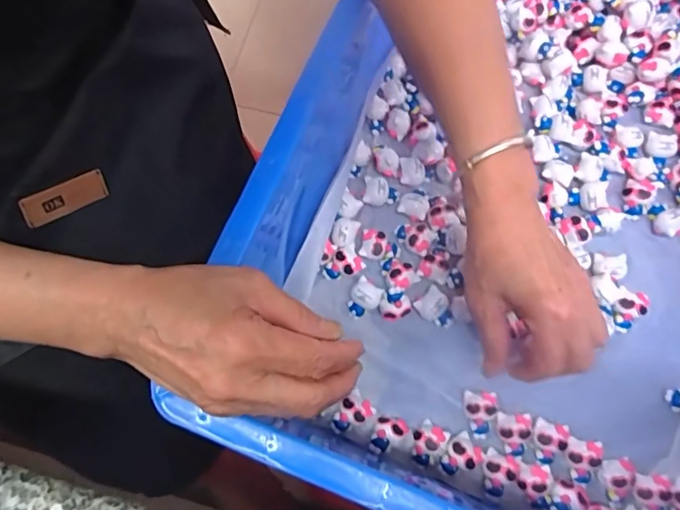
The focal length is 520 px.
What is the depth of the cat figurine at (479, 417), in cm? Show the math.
Edge pixels: (480, 391), (480, 438)
Actual span ≈ 3.7 cm
Span in the image = 438 − 391 = 47 px
Distance = focal length × actual span ÷ span in the image = 520 × 3.7 ÷ 47 = 40.9 cm
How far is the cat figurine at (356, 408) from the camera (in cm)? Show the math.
Edge pixels: (332, 429), (369, 400)
Actual span ≈ 3.6 cm
Span in the image = √((369 − 332)² + (429 − 400)²) = 47 px
Distance = focal length × actual span ÷ span in the image = 520 × 3.6 ÷ 47 = 39.8 cm
